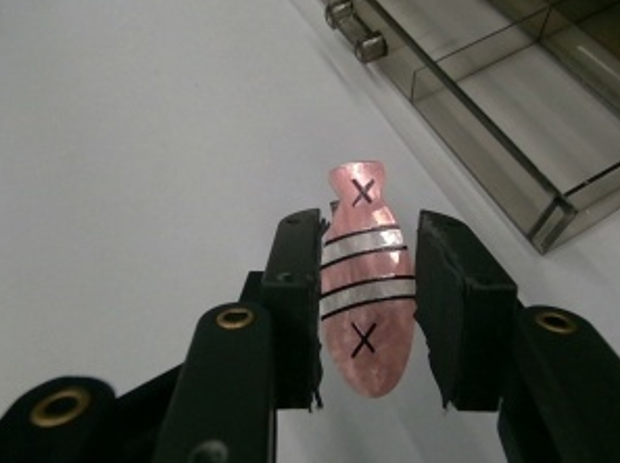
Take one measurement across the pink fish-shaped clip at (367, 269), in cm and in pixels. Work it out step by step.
True size ≈ 4.8 cm
Endpoints: (367, 163), (367, 395)
Size in the image = 395 - 163 = 232 px
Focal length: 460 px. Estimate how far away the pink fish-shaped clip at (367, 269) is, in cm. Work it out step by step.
Distance = focal length · true size / size in the image = 460 · 4.8 / 232 = 9.5 cm
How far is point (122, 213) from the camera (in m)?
0.174
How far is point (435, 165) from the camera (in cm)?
17.5
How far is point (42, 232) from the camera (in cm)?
17.2
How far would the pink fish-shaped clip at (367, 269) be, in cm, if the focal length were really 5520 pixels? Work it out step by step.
Distance = focal length · true size / size in the image = 5520 · 4.8 / 232 = 114.2 cm
